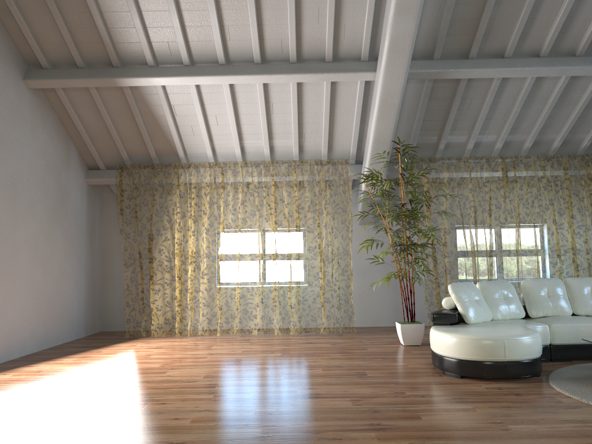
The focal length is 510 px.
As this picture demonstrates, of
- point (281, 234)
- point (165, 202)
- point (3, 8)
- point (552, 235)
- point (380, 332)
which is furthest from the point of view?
point (165, 202)

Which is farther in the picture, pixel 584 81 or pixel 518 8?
pixel 584 81

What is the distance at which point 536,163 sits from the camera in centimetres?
1236

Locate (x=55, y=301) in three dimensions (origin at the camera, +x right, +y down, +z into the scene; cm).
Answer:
(-319, 106, 681)

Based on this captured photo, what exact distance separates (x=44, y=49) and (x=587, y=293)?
675cm

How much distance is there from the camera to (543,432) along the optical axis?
9.63 feet

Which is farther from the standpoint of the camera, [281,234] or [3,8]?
[281,234]

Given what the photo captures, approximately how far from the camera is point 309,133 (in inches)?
289

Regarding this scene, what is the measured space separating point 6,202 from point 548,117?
6.98 metres

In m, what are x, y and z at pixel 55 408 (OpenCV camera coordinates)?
(-1.72, 1.33, 3.66)

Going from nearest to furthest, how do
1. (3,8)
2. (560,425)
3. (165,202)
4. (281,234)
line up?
1. (560,425)
2. (3,8)
3. (281,234)
4. (165,202)

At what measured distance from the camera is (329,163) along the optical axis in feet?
47.2

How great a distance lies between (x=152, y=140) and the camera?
7.43m

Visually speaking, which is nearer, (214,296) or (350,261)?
(350,261)

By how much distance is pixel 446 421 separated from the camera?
3.19 metres

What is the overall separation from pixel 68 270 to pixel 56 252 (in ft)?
1.39

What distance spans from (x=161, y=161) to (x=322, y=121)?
258 centimetres

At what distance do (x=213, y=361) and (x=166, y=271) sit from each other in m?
11.4

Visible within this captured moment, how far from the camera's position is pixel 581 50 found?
606 centimetres

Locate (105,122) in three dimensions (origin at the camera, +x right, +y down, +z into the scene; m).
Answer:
(-2.61, -1.36, 7.02)

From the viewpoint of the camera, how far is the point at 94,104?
22.3 ft

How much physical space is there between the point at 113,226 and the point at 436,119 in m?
5.35

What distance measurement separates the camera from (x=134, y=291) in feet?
54.7
